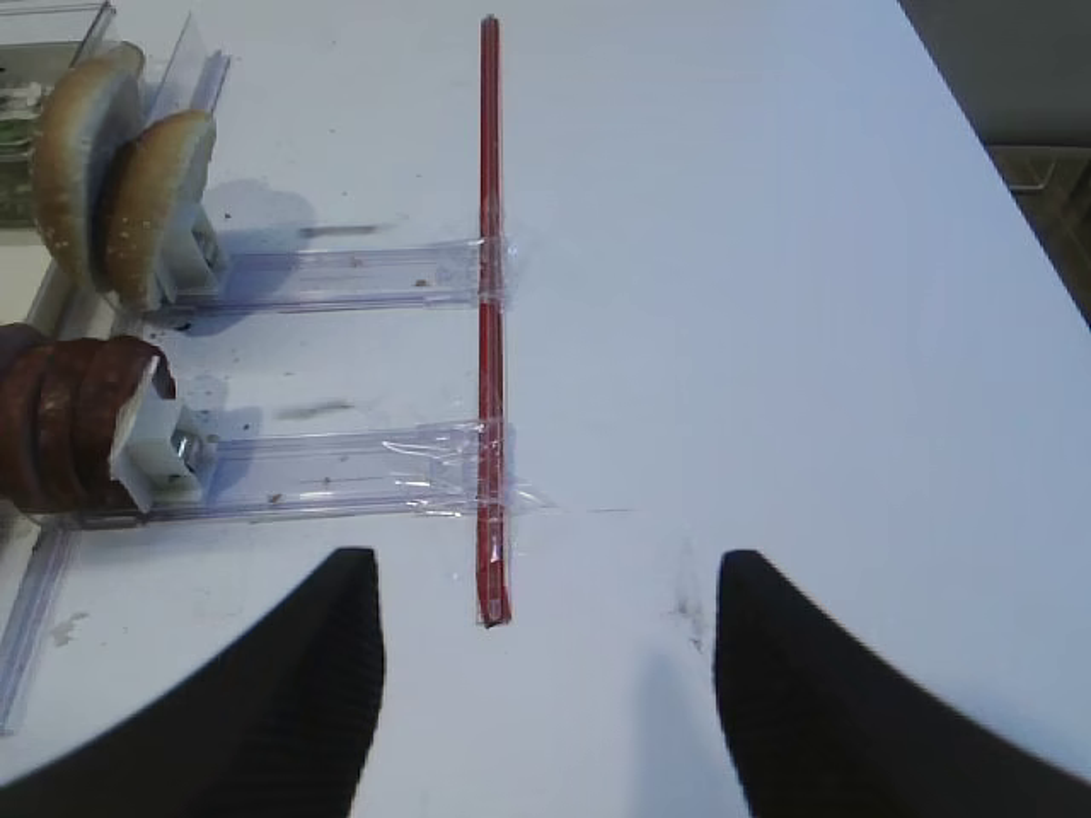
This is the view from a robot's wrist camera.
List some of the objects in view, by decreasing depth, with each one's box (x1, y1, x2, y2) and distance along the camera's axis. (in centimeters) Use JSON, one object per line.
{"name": "clear plastic rail", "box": [147, 240, 481, 322], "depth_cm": 40.1}
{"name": "clear plastic rail", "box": [68, 421, 481, 528], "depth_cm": 33.5}
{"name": "red strip", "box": [476, 15, 511, 627], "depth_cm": 31.7}
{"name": "brown burger patty", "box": [72, 336, 176, 508], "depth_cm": 29.8}
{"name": "brown burger patty", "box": [38, 339, 104, 510], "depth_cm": 28.7}
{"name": "brown burger patty", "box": [0, 344, 53, 513], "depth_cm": 28.6}

